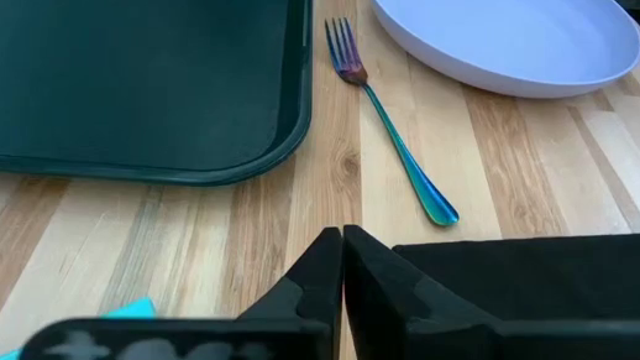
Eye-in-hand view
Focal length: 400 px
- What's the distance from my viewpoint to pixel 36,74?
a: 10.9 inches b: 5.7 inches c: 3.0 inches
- a
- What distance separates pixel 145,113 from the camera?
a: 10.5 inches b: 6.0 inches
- a
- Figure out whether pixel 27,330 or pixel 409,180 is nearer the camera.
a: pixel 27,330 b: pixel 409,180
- a
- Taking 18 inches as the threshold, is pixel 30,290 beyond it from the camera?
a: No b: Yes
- a
